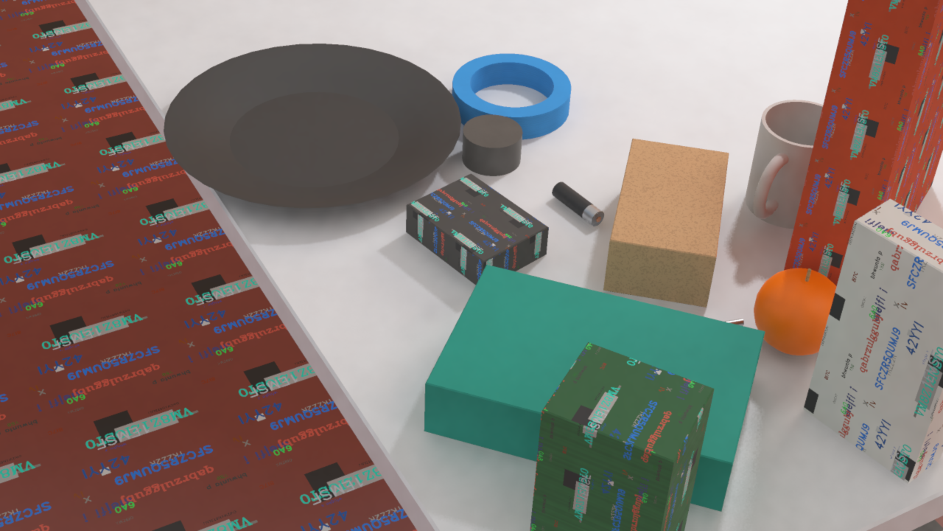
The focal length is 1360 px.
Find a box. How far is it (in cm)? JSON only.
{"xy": [476, 228], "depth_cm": 105.1}
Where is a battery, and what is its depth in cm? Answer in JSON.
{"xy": [577, 203], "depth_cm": 110.7}
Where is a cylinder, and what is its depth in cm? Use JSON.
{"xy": [491, 144], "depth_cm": 113.9}
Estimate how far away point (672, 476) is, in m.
0.740
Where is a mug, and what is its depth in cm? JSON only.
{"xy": [782, 161], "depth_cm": 106.4}
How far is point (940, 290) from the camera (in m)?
0.815
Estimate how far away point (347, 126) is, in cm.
119.7
